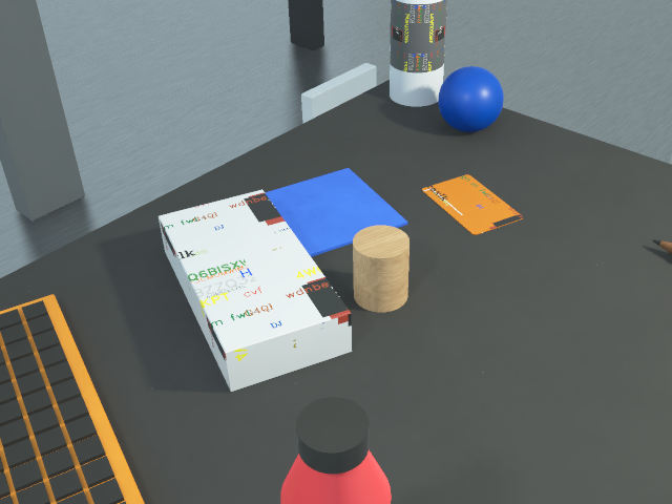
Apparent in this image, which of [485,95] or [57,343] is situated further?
[485,95]

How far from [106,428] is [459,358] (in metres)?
0.24

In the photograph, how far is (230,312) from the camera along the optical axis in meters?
0.56

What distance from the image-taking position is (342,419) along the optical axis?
0.33m

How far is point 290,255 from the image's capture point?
0.61 metres

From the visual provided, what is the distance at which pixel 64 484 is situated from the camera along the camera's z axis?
47.1 centimetres

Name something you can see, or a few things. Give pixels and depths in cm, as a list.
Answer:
- tile (332,210): 72.3 cm
- ball (470,99): 79.5 cm
- cylinder (380,268): 58.8 cm
- card (471,204): 72.9 cm

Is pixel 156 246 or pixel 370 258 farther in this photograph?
pixel 156 246

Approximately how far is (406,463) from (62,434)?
0.709 ft

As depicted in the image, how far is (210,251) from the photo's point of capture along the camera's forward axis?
0.62m

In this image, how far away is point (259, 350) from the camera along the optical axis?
0.54 meters

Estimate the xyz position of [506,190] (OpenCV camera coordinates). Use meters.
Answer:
(0.159, -0.057, 0.747)

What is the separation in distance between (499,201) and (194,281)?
0.978ft

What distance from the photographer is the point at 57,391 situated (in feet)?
1.75

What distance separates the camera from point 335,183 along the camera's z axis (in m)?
0.76

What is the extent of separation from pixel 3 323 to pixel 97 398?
11.2 centimetres

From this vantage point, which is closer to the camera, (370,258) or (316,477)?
(316,477)

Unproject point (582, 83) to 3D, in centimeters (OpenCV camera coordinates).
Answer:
(85.0, -58.2, 277.1)
